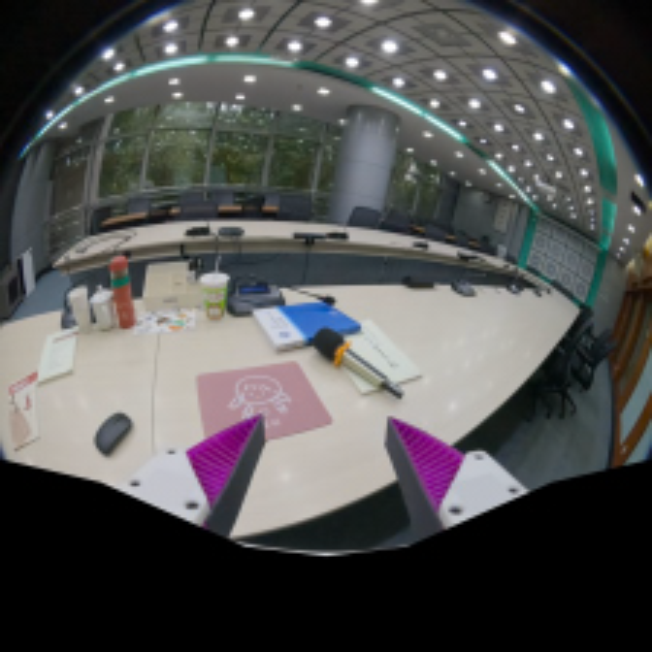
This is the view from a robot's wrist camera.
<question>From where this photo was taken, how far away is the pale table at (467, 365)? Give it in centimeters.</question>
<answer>I'd estimate 77.2 centimeters.</answer>
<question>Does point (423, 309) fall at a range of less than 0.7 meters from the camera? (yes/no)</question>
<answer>no</answer>
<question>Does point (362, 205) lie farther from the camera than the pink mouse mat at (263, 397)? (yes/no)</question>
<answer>yes</answer>
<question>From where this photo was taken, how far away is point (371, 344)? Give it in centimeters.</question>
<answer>76.9 centimeters, roughly.</answer>
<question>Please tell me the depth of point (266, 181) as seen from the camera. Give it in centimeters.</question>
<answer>484.6 centimeters from the camera.</answer>
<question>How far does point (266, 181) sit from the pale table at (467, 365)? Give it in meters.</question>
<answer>Best guess: 5.530 meters.</answer>
